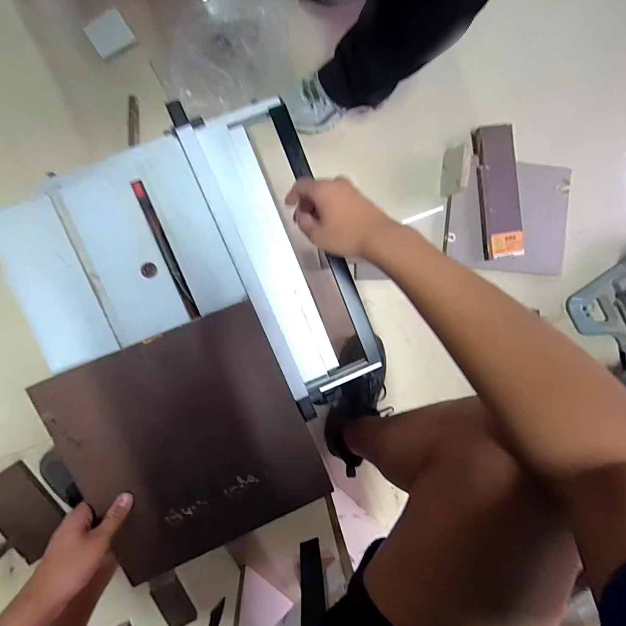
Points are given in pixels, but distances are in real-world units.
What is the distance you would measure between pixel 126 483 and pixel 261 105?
0.541 meters

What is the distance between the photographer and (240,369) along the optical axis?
460mm

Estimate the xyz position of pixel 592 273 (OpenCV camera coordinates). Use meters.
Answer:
(0.688, -0.097, 0.833)

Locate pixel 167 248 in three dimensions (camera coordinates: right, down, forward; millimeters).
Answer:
(-193, -85, 449)

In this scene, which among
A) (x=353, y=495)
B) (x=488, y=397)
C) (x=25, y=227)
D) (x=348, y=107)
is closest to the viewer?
(x=488, y=397)

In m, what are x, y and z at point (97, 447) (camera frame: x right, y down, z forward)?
(-0.283, 0.177, 0.443)

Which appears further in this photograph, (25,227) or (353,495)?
(353,495)

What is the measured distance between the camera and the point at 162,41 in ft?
2.300

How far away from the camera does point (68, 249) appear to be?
1.441 ft

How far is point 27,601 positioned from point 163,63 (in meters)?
0.899

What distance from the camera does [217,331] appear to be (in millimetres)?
451

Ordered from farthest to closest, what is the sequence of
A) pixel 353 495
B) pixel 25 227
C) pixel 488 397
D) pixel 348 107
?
1. pixel 353 495
2. pixel 348 107
3. pixel 25 227
4. pixel 488 397

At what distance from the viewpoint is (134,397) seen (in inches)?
17.55

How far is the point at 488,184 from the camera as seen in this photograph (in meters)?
0.770

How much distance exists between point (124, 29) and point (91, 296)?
0.608 meters

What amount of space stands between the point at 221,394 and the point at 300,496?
0.178 m

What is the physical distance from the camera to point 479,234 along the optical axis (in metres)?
0.776

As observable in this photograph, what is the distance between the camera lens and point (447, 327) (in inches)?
11.57

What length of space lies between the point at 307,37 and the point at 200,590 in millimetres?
1289

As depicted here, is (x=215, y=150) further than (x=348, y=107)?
No

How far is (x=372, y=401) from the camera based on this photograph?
70.6 cm

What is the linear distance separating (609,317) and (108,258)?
43.33 inches

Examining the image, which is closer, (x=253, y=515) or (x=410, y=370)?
(x=253, y=515)
